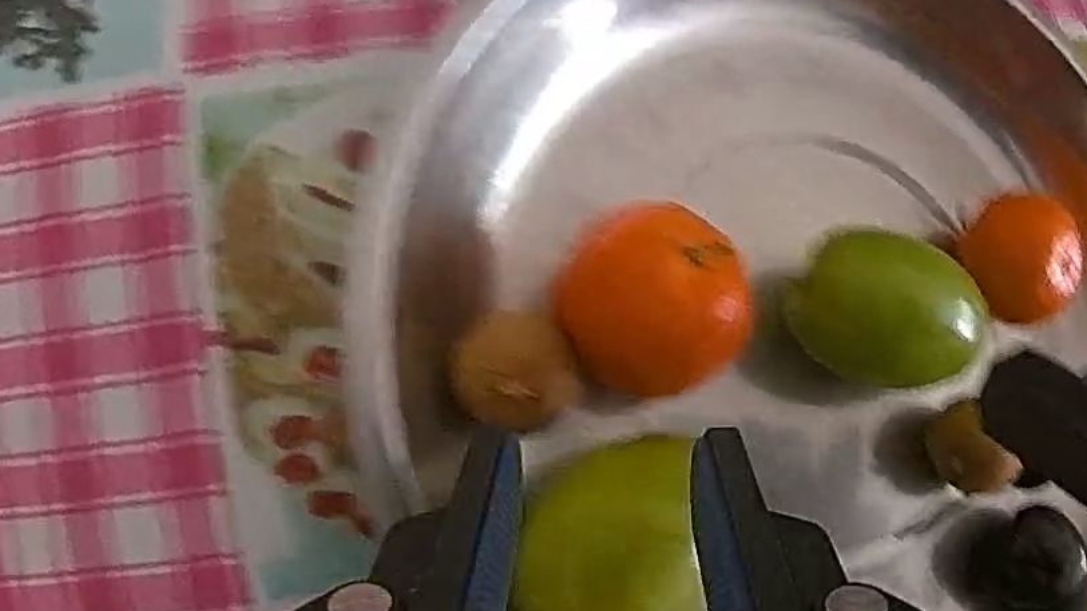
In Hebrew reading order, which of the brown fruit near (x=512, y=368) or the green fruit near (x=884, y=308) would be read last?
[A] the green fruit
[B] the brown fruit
[B]
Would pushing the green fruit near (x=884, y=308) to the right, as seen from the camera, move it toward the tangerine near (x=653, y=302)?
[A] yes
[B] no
[B]
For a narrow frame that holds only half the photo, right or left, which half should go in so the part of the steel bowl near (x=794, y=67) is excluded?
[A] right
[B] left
[B]
